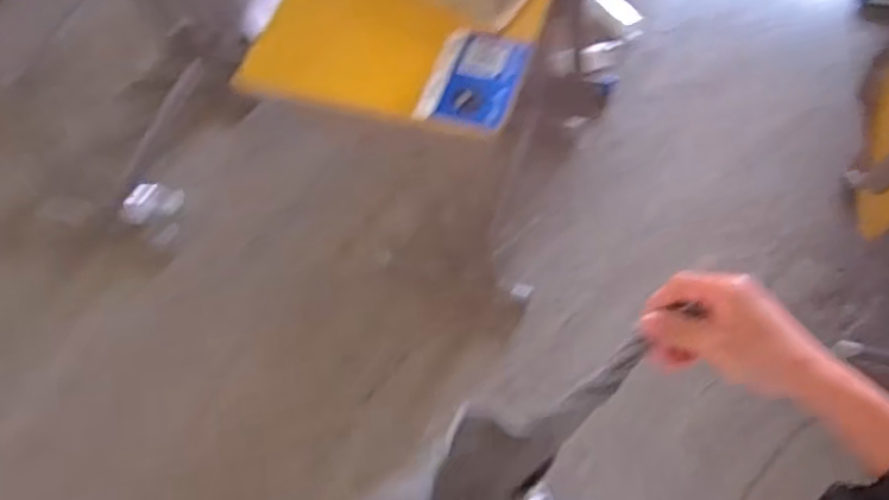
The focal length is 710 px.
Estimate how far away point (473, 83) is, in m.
0.990
